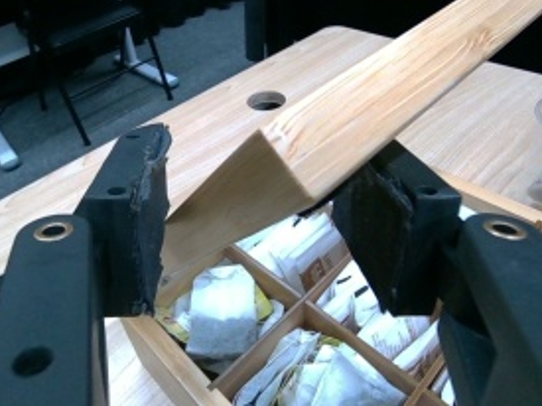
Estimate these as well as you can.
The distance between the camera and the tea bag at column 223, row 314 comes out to 10 inches.
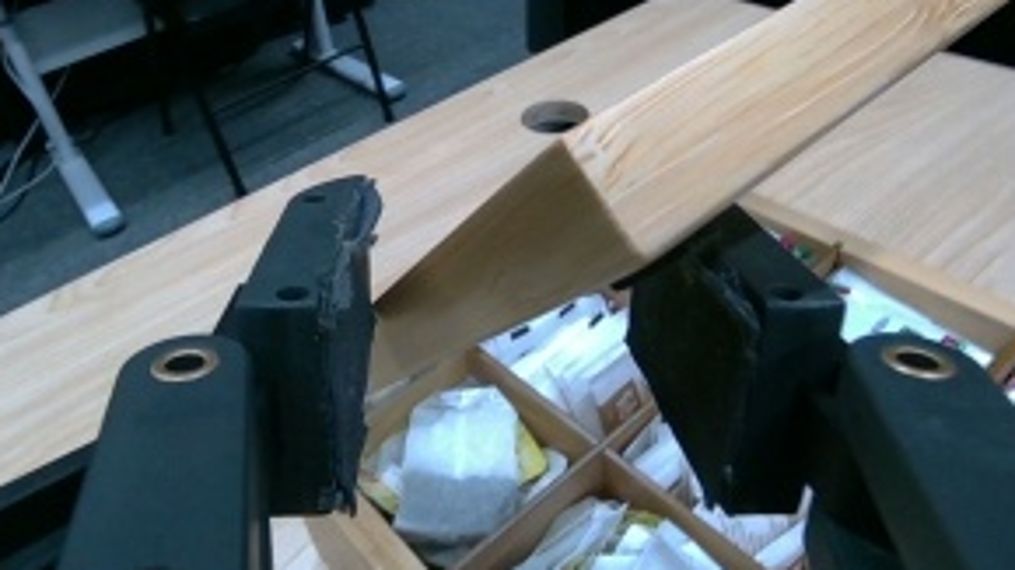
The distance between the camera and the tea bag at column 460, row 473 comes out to 10 inches.
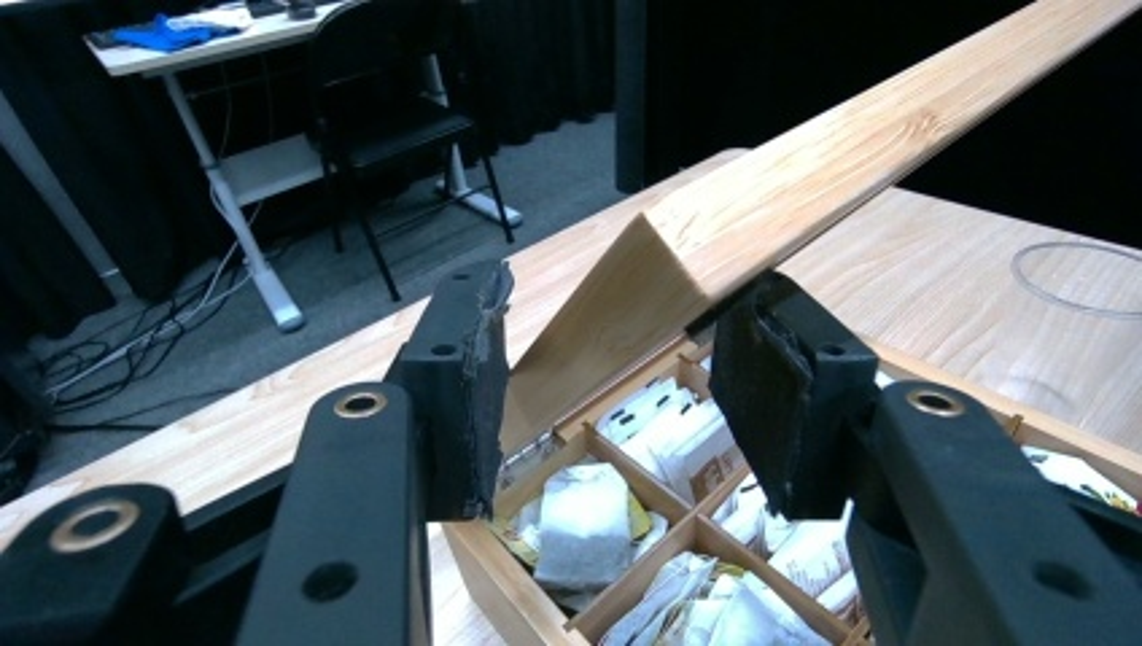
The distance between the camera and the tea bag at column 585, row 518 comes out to 10 inches.
